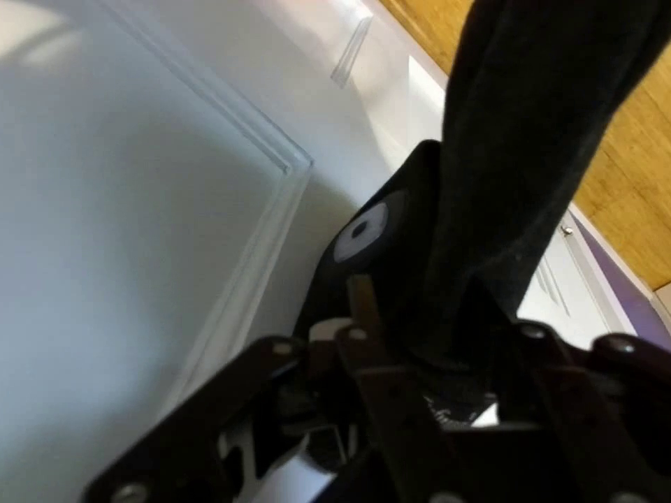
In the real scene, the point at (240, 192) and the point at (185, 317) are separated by 10.7 cm, point to point.
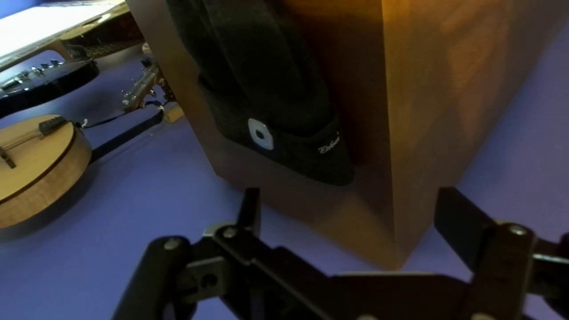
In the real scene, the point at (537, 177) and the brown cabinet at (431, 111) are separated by 28.2 cm, point to point.
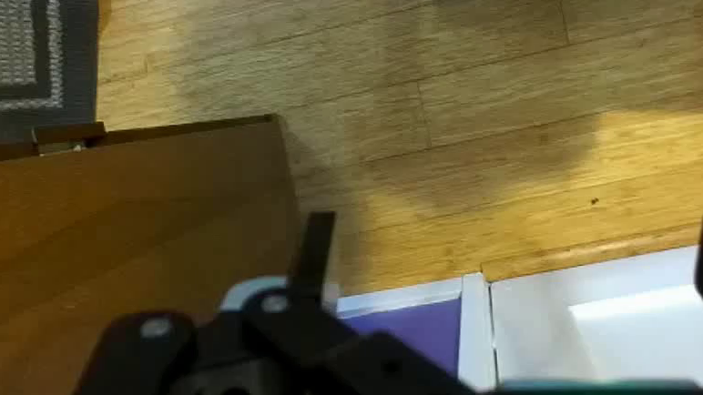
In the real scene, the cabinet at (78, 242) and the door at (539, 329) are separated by 66.8 cm, point to point.
